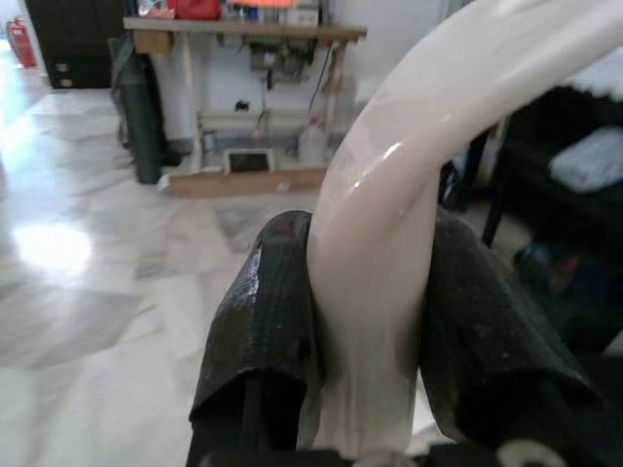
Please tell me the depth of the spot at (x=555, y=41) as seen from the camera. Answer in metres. ~0.065 m
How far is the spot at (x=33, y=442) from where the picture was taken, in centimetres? ~84.0 cm
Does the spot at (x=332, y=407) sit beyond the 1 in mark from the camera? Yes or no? yes
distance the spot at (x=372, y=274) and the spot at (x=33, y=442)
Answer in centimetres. ~108.4 cm
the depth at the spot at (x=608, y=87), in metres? ~1.033 m
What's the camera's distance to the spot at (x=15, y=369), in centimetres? ~96.4 cm
